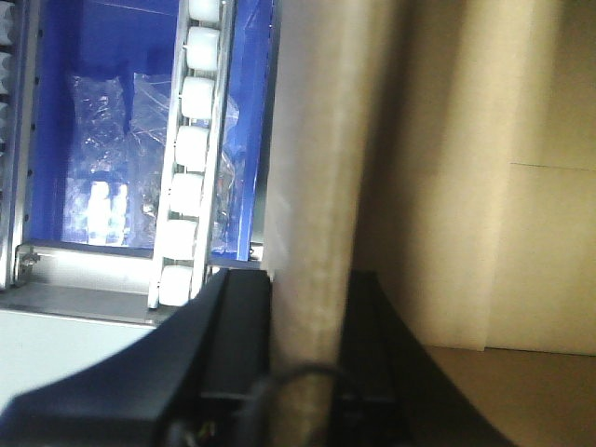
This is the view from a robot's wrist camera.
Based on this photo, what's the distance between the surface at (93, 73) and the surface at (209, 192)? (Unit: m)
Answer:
Around 0.571 m.
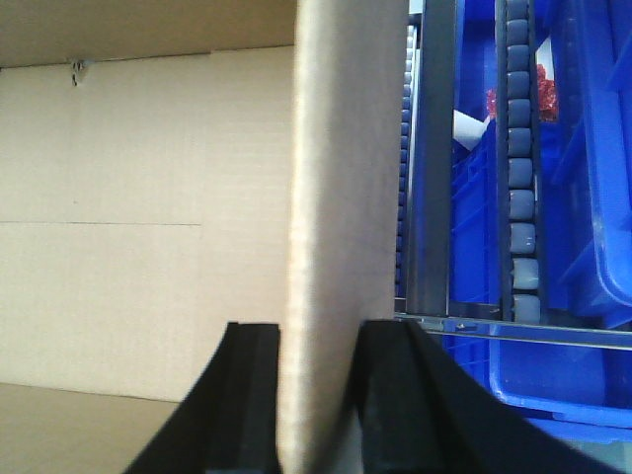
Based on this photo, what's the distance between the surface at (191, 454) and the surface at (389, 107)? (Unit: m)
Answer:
Around 0.105 m.
